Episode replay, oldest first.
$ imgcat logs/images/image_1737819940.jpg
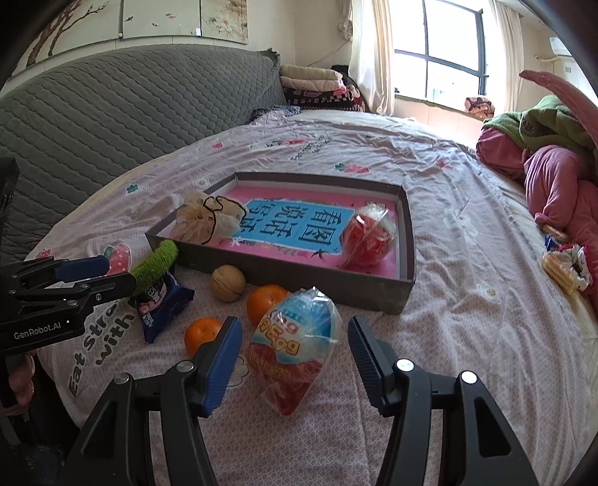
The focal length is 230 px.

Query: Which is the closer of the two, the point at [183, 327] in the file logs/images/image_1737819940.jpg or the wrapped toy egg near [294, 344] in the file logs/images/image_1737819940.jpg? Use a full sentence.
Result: Out of the point at [183, 327] in the file logs/images/image_1737819940.jpg and the wrapped toy egg near [294, 344] in the file logs/images/image_1737819940.jpg, closest to the camera is the wrapped toy egg near [294, 344] in the file logs/images/image_1737819940.jpg.
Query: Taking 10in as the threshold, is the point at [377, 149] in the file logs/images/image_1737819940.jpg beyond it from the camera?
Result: Yes.
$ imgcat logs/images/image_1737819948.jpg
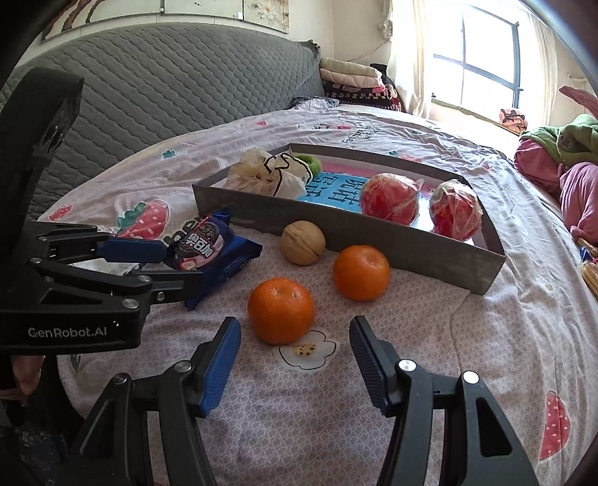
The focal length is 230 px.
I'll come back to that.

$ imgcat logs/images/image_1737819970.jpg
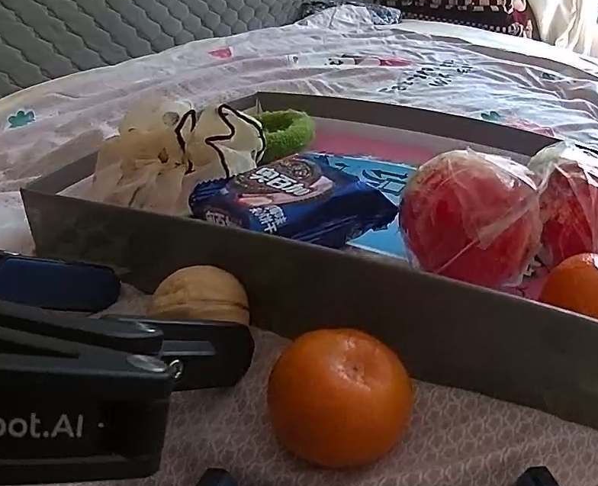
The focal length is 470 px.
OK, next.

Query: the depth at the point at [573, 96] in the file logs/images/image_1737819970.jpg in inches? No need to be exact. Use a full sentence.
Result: The point at [573, 96] in the file logs/images/image_1737819970.jpg appears at a camera distance of 22in.
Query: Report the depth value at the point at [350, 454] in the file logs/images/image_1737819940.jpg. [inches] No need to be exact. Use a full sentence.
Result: The camera sees the point at [350, 454] in the file logs/images/image_1737819940.jpg at a depth of 4in.
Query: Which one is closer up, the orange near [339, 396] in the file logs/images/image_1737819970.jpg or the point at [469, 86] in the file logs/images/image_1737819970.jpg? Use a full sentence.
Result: Measured from the camera, the closer of the orange near [339, 396] in the file logs/images/image_1737819970.jpg and the point at [469, 86] in the file logs/images/image_1737819970.jpg is the orange near [339, 396] in the file logs/images/image_1737819970.jpg.
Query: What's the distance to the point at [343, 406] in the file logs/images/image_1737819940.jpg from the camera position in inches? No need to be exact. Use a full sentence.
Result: The estimated depth of the point at [343, 406] in the file logs/images/image_1737819940.jpg from the camera is 5in.
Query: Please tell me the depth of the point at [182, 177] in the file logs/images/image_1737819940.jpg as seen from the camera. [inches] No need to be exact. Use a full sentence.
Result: The point at [182, 177] in the file logs/images/image_1737819940.jpg has a depth from the camera of 18in.
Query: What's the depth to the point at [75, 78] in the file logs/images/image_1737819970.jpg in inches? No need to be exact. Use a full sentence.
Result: The image puts the point at [75, 78] in the file logs/images/image_1737819970.jpg at a depth of 26in.
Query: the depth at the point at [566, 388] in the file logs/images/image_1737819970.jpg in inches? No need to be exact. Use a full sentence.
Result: From where the picture was taken, the point at [566, 388] in the file logs/images/image_1737819970.jpg is about 4in away.
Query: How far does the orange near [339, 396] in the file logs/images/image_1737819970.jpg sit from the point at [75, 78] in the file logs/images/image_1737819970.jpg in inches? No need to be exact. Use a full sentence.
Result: The point at [75, 78] in the file logs/images/image_1737819970.jpg and the orange near [339, 396] in the file logs/images/image_1737819970.jpg are 30in apart.
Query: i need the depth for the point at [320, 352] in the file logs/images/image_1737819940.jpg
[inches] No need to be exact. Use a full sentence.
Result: In camera coordinates, the point at [320, 352] in the file logs/images/image_1737819940.jpg has a depth of 5in.
